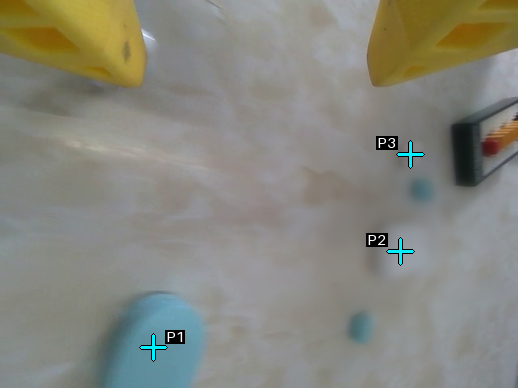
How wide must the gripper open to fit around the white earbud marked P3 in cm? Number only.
2
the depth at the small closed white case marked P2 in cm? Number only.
25
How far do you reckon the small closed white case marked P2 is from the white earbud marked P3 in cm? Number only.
8
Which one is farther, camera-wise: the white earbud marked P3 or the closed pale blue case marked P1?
white earbud
